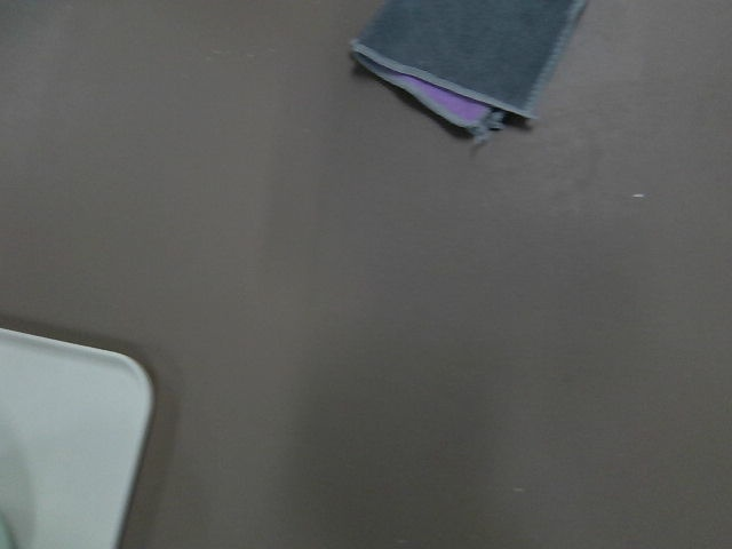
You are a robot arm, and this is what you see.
What's the camera depth reading for the point at (707,120)?
about 331 mm
camera to the point at (329,427) distance pls
about 342 mm
Between the point at (587,52) and the point at (197,76), how far is it?
about 283 mm
Estimate depth: the point at (197,76).
about 407 mm
From the point at (628,140), how far is the point at (707,120)?
about 48 mm
depth from camera for the point at (628,140)
about 338 mm
